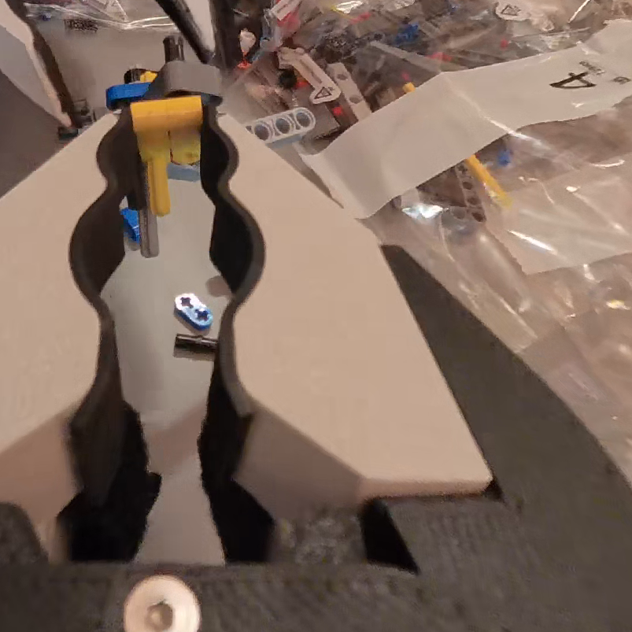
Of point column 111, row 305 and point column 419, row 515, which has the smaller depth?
point column 419, row 515
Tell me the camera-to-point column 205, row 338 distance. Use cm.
22.2
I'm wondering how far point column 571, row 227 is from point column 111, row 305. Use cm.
18.8
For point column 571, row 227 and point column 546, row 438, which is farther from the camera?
point column 571, row 227
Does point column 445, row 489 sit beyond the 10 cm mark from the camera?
no
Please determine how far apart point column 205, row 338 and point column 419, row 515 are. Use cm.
16.0
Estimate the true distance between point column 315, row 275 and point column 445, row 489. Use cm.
3.2
